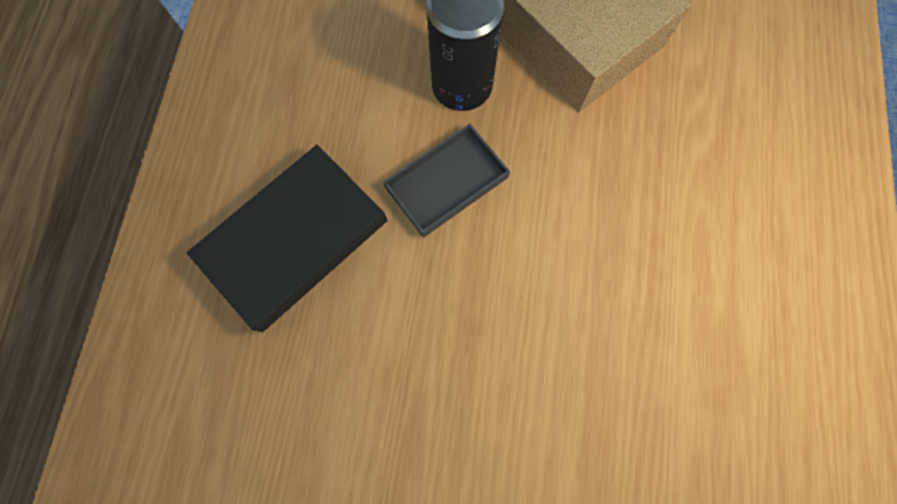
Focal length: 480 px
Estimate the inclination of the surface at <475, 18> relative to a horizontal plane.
~0 deg
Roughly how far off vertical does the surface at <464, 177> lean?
~90 deg
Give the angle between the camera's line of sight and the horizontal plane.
~76 deg
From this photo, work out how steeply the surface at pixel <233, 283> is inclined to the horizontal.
~0 deg
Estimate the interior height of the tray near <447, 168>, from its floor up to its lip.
~1.3 centimeters
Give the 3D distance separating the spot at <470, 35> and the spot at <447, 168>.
~13.6 centimeters
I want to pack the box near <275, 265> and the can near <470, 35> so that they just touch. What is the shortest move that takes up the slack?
~12.8 centimeters
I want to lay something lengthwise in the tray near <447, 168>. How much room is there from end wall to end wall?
~10.3 centimeters
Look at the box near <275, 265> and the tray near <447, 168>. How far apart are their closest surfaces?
~1.8 centimeters
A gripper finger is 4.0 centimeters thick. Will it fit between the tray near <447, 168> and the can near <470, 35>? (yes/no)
No
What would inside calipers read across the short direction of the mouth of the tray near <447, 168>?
~6.2 centimeters
